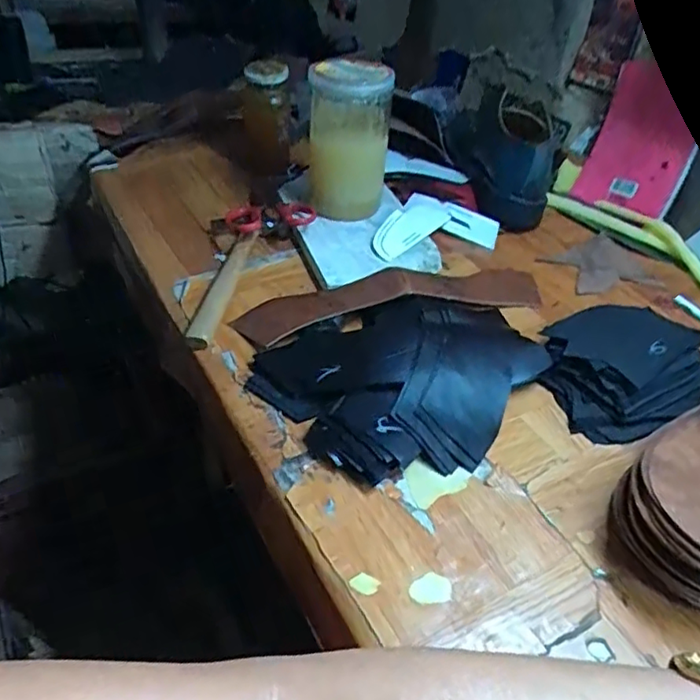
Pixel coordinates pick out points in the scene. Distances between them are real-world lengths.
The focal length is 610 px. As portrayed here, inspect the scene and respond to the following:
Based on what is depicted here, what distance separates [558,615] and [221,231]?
1.802 ft

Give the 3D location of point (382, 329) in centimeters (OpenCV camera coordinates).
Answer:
(3.1, -2.0, 57.6)

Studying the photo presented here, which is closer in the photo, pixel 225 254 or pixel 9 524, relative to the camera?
pixel 225 254

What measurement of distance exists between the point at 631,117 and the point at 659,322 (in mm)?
429

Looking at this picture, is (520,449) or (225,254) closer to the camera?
(520,449)

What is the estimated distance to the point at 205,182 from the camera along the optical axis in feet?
2.997

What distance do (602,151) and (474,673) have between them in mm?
855

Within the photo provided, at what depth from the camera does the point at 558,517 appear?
0.457 metres

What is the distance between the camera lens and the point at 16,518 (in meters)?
1.015

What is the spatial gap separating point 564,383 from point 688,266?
1.052 feet

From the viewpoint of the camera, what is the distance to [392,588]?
1.328 ft

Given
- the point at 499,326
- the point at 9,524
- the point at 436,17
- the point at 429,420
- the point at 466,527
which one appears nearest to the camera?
the point at 466,527

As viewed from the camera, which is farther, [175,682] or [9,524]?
[9,524]

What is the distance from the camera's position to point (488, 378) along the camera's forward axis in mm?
550

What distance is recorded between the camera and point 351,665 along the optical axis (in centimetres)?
26.1

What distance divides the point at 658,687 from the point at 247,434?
1.084 feet

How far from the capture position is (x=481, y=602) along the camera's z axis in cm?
39.9

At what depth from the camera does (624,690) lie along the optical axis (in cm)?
25.9

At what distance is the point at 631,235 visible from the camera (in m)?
0.805

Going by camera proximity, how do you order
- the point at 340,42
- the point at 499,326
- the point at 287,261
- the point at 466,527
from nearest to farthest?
the point at 466,527
the point at 499,326
the point at 287,261
the point at 340,42

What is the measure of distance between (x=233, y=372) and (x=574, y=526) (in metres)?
0.311

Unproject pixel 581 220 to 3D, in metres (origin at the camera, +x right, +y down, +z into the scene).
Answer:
(0.310, -0.173, 0.823)

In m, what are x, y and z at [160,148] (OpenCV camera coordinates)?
(-0.299, -0.318, 0.968)
